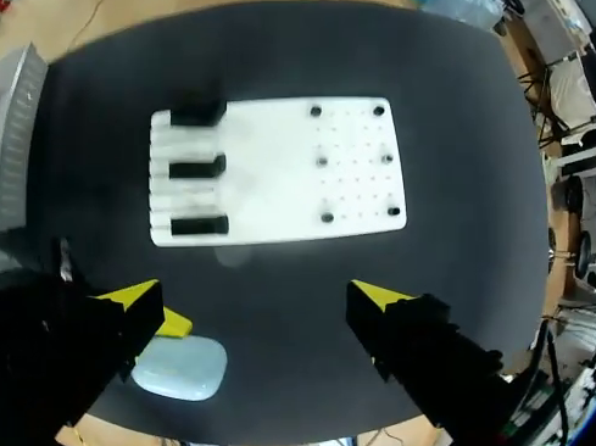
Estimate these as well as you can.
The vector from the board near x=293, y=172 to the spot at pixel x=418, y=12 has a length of 379 millimeters.
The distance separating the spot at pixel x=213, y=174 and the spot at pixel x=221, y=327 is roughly 175 millimeters.
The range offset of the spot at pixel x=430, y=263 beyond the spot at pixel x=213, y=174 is 53 millimeters.
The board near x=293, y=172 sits 277 millimeters from the camera.
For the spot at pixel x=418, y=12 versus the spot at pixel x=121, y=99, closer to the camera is the spot at pixel x=121, y=99.
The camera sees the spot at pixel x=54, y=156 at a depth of 248 millimeters.
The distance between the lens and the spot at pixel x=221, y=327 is 277 millimeters.
